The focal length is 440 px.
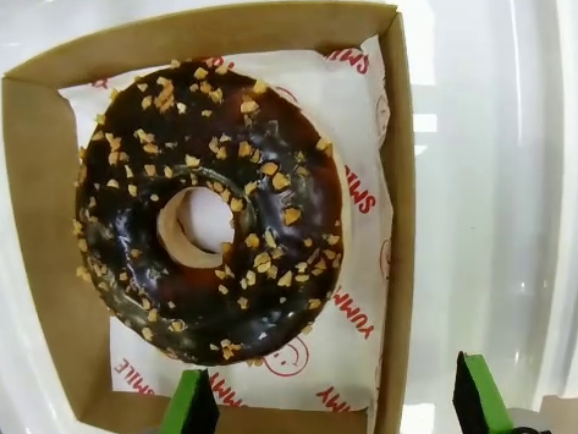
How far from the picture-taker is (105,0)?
143 mm

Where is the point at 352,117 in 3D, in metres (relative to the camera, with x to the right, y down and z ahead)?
(0.019, -0.031, 0.133)

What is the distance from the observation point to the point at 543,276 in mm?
127

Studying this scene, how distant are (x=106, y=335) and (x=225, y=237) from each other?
71 millimetres

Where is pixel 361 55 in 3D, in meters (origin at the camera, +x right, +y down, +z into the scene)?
(0.022, -0.049, 0.127)

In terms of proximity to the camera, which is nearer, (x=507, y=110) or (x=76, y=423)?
(x=507, y=110)

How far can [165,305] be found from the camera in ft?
0.414

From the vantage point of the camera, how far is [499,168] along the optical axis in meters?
0.130

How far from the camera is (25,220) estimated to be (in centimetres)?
13.8

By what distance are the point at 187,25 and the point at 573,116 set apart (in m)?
0.113

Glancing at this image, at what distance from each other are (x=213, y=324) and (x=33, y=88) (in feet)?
0.343

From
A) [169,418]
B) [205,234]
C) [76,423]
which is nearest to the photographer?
[169,418]

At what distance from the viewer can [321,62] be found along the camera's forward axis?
130mm

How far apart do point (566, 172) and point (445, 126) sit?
4.0 centimetres

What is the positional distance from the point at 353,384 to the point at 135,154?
0.363ft

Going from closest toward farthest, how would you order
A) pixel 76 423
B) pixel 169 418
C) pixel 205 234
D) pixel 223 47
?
pixel 169 418 → pixel 223 47 → pixel 205 234 → pixel 76 423

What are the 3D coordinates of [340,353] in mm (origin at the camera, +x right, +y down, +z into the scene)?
(18, 49, 153)

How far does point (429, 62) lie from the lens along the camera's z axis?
12.6 centimetres

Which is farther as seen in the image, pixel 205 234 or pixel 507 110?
pixel 205 234

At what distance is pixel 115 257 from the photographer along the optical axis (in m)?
0.127

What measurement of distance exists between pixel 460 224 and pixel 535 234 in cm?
2.6

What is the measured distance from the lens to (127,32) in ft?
0.384
